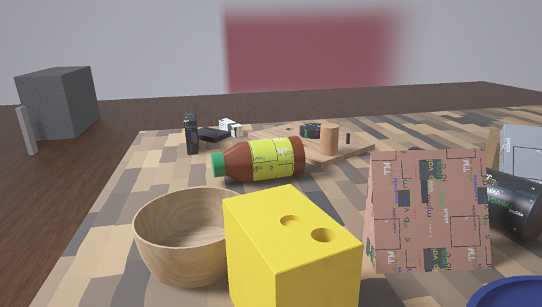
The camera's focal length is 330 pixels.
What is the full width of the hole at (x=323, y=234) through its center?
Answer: 0.5 inches
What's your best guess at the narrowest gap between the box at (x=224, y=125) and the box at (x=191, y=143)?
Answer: 2.3 inches
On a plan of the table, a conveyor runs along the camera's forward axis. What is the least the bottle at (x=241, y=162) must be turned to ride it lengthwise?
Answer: 74 degrees
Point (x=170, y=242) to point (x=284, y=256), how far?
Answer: 6.8 inches
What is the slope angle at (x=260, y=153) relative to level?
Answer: 51 degrees
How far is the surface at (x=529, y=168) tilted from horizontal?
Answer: 41 degrees
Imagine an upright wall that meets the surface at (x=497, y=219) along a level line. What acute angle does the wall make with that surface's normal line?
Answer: 77 degrees
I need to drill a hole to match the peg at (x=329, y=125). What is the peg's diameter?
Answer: 1.0 inches
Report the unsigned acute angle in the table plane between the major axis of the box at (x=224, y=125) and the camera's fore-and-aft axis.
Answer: 33 degrees
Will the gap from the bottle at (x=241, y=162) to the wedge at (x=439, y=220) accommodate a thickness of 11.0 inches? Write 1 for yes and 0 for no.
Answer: 0
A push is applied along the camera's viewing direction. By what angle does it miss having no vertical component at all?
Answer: 21 degrees
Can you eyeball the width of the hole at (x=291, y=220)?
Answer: 0.5 inches
